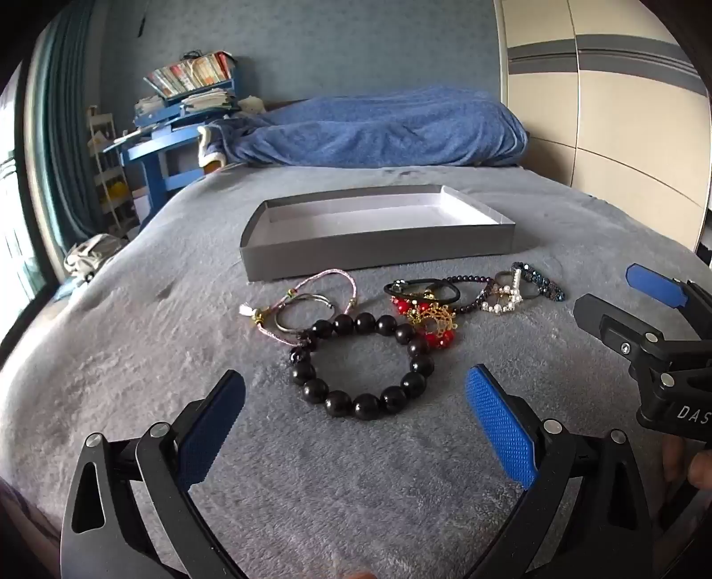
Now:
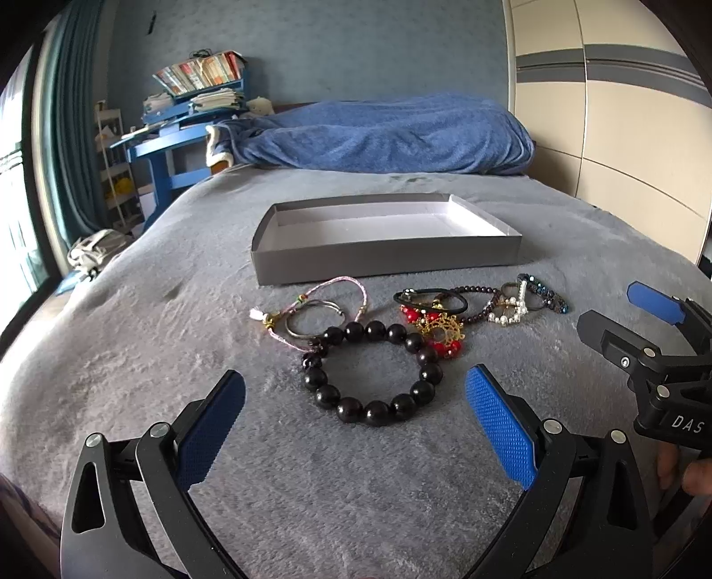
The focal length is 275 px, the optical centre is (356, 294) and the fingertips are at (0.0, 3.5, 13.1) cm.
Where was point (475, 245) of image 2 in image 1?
[468, 234]
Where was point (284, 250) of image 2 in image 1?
[274, 244]
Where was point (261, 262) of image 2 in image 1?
[250, 258]
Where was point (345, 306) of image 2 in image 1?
[335, 299]
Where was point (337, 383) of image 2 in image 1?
[326, 377]
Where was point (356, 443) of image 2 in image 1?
[345, 438]
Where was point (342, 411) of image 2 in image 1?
[330, 405]
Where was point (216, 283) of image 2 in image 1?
[207, 281]
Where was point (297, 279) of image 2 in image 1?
[288, 274]
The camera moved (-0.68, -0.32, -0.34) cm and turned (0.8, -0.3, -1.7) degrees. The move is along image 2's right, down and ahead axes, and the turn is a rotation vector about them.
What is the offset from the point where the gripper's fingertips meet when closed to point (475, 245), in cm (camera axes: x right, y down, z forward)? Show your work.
In image 1: (468, 234)
Lens distortion: small
Corrected for the turn = (468, 234) rotated by (-0.8, 0.3, 1.7) degrees = (471, 241)
Disparity in x = 471 - 475 = -4 px, too small to triangulate
Depth by eye: about 25.8 cm
Right of the camera: about 12.2 cm
Down from the camera: about -5.0 cm
From the fingertips = (right, down, depth) - fingertips = (12.2, -5.0, 25.8) - (0.0, 3.5, 13.1) = (12.2, -8.5, 12.7) cm
Between the fingers? no
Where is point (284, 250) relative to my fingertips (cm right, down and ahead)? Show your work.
In image 1: (274, 244)
Lens distortion: small
Corrected for the turn = (274, 244) rotated by (-0.8, 0.3, 1.7) degrees = (277, 246)
Disparity in x = 277 - 284 = -7 px, too small to triangulate
Depth by eye: about 23.0 cm
Right of the camera: about -6.2 cm
Down from the camera: about -3.8 cm
From the fingertips = (right, down, depth) - fingertips = (-6.2, -3.8, 23.0) - (0.0, 3.5, 13.1) = (-6.2, -7.3, 9.9) cm
Between the fingers? no
